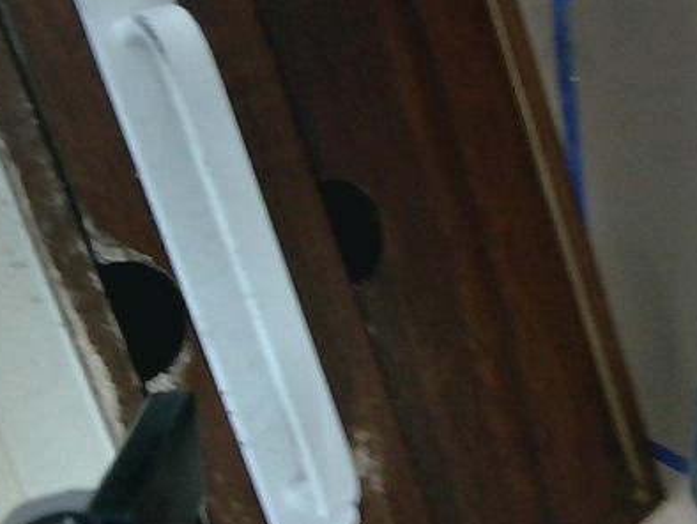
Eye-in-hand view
left-right and up-down from the gripper axis to the long white plastic bar handle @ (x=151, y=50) (centimetres) ... left by 8.2, up by 6.2
the long white plastic bar handle depth along approach from the jaw tips (centimetres) ... 9.6
